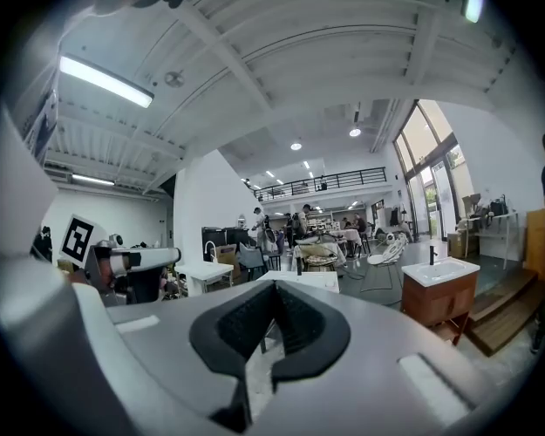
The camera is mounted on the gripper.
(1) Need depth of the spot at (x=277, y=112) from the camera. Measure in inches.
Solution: Approximately 54.4 in
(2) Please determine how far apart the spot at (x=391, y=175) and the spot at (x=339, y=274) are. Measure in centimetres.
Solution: Approximately 591.3 cm
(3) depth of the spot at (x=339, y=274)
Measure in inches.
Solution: Approximately 86.0 in
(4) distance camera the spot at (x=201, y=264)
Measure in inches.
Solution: Approximately 69.2 in
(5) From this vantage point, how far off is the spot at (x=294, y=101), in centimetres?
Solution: Approximately 124.5 cm
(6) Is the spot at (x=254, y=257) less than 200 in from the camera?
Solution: Yep
